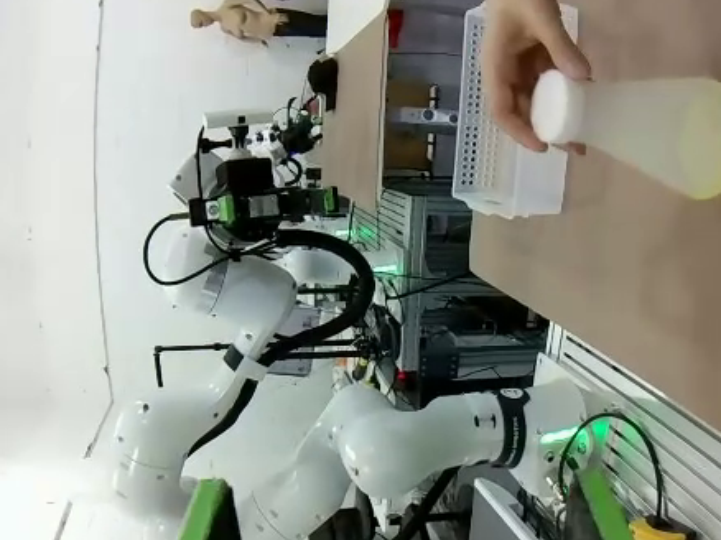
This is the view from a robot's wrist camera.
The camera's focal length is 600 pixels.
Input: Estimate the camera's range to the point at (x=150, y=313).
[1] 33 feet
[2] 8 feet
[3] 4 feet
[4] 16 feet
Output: [4] 16 feet
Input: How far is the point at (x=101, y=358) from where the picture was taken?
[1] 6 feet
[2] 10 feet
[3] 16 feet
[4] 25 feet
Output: [3] 16 feet
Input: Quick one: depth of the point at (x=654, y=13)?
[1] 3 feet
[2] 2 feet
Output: [2] 2 feet
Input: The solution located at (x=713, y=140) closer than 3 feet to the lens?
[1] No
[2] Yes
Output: [2] Yes
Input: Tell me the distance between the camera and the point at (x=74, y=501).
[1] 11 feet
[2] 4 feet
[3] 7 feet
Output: [1] 11 feet
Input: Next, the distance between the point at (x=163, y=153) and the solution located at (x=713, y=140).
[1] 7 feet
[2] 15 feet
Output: [2] 15 feet
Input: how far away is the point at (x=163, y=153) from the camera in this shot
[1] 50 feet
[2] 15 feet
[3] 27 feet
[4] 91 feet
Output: [2] 15 feet
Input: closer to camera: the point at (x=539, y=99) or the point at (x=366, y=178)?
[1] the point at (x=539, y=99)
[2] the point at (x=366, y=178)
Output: [1] the point at (x=539, y=99)
